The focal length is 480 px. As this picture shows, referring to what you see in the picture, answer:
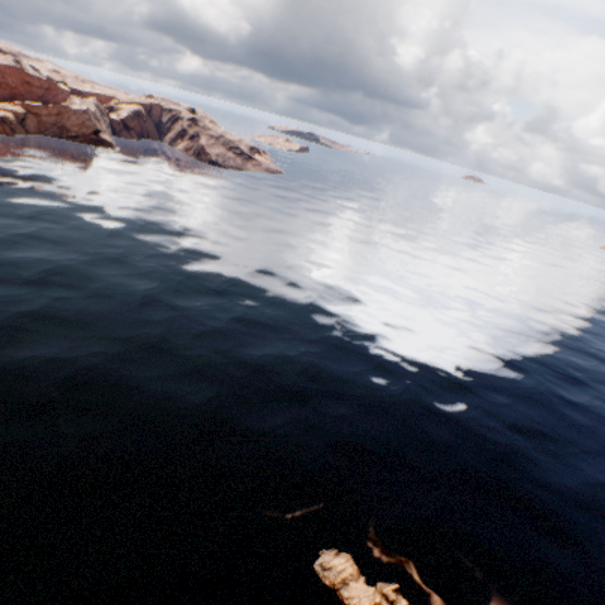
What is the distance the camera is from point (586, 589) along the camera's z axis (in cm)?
2954

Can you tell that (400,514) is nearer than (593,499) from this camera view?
Yes

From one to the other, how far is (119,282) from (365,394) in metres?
28.1

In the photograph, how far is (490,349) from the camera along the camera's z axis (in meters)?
63.3

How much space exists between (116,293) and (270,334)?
16375 millimetres

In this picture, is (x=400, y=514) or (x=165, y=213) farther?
(x=165, y=213)

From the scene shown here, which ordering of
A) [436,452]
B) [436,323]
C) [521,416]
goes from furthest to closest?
[436,323] → [521,416] → [436,452]

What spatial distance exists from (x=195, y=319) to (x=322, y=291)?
878 inches

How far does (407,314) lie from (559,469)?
28944 mm

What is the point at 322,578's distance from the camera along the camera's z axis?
79.3 ft

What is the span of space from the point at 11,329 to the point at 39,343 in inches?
115

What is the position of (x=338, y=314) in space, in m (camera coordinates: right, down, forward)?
(4.18, 1.67, 59.58)

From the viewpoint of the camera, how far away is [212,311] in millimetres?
50336

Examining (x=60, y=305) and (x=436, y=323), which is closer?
(x=60, y=305)

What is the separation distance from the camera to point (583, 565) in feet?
103

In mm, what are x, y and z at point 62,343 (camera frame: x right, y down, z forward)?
(-19498, 3251, 36942)

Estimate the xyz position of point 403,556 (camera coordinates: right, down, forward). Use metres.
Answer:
(5.87, 14.88, 27.36)

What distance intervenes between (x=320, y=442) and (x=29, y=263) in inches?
1409

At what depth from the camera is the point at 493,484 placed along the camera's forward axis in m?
36.8

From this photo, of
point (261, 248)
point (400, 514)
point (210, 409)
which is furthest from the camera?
point (261, 248)

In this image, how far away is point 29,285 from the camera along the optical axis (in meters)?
44.0

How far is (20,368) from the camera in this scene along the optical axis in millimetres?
32369

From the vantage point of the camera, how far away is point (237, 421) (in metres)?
34.4
